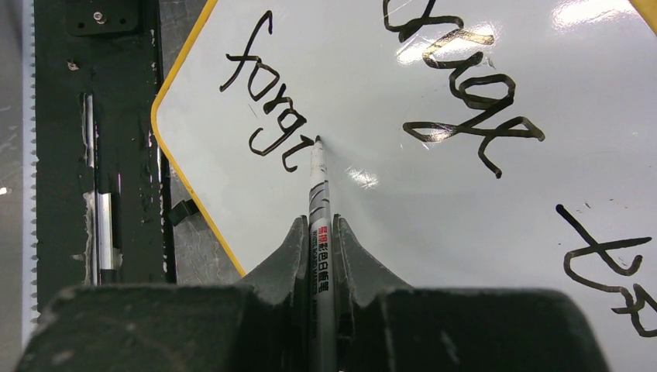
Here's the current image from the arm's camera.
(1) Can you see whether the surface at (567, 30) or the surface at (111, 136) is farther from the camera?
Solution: The surface at (111, 136).
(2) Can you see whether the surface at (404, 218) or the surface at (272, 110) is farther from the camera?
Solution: The surface at (272, 110).
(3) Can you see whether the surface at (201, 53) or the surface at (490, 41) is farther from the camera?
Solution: The surface at (201, 53).
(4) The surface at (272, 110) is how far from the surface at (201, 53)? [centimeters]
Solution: 6.8cm.
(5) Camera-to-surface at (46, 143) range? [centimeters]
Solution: 31.2cm.
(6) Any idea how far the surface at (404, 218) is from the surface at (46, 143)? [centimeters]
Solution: 33.8cm.
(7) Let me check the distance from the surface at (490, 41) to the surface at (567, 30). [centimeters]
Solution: 2.6cm.
